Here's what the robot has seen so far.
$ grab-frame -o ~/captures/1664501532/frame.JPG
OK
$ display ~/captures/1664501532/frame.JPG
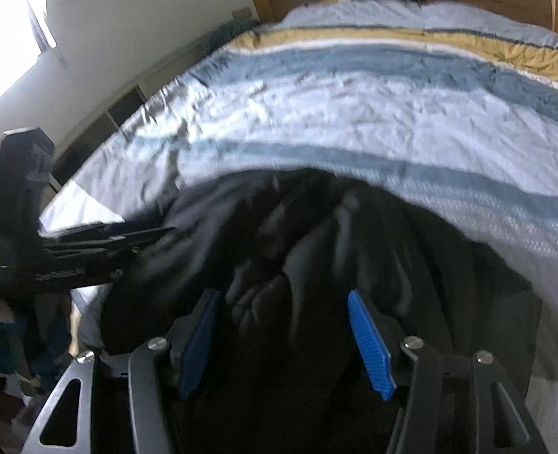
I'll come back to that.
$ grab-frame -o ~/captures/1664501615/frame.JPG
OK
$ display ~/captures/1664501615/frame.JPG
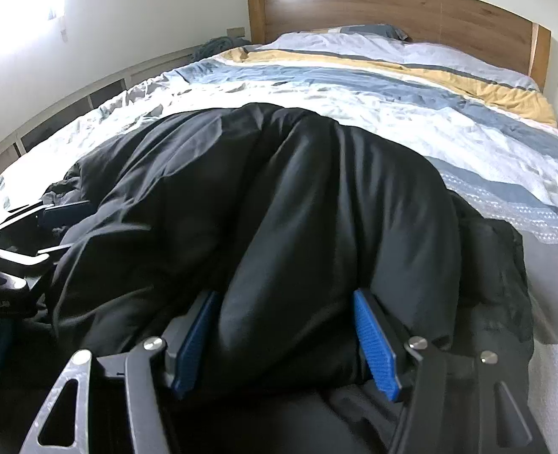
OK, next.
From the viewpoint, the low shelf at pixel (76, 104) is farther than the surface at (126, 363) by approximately 40.7 in.
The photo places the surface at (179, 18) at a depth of 50.5 in.
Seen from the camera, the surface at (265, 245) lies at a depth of 4.6 in.
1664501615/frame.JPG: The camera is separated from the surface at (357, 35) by 38.6 in.
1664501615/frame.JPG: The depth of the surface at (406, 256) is 4.3 in.
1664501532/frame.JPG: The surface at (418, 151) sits 14.3 in from the camera.
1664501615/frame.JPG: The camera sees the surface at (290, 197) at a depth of 4.9 in.
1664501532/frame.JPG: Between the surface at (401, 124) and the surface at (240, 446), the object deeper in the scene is the surface at (401, 124).
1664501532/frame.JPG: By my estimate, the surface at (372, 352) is 3.2 in from the camera.
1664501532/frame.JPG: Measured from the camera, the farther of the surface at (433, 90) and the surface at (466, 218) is the surface at (433, 90).
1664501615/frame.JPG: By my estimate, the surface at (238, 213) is 5.3 in from the camera.
